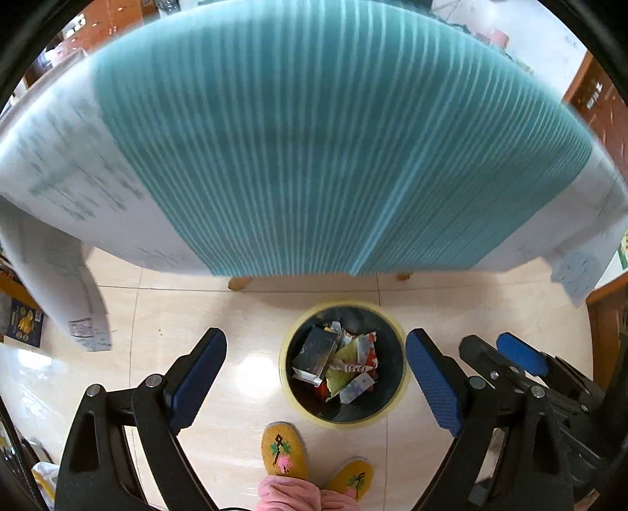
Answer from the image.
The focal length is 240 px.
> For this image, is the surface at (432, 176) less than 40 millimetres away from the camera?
No.
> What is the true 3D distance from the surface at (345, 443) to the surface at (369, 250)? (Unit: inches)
approx 23.8 inches
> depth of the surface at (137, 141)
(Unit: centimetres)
The camera is 6.1 centimetres from the surface at (137, 141).
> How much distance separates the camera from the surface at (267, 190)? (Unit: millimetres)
I'd estimate 97 millimetres.
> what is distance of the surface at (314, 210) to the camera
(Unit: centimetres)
Looks like 11.1 centimetres.
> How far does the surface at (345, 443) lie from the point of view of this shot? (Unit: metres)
Around 0.513 metres.
